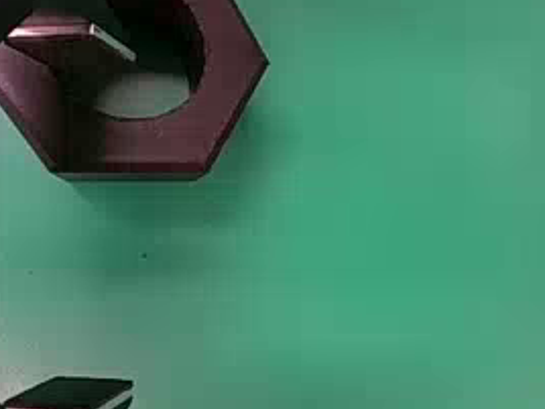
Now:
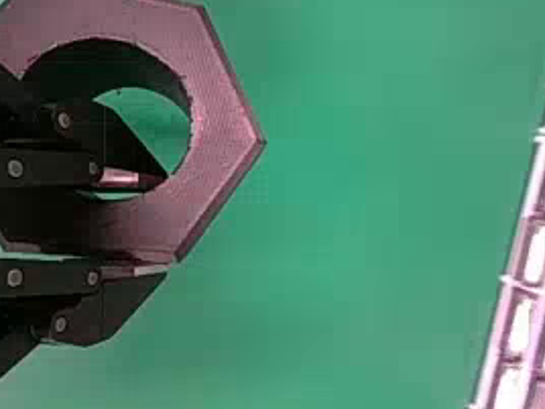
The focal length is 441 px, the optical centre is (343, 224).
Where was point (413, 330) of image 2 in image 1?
out of view
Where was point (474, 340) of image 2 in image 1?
out of view
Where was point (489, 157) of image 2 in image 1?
out of view
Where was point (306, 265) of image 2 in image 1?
[477, 345]
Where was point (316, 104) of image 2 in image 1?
[466, 157]
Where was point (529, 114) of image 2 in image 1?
out of view
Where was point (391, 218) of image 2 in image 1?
out of view
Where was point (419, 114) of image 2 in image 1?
out of view
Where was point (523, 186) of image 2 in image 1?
out of view
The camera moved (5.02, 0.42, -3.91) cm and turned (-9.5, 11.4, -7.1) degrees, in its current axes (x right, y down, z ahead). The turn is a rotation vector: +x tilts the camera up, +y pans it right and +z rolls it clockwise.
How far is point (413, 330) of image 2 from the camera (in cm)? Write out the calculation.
In image 1: out of view, so can't triangulate
Estimated depth ≈ 43.4 cm
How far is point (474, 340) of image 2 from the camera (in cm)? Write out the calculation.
In image 1: out of view, so can't triangulate
Estimated depth ≈ 49.5 cm
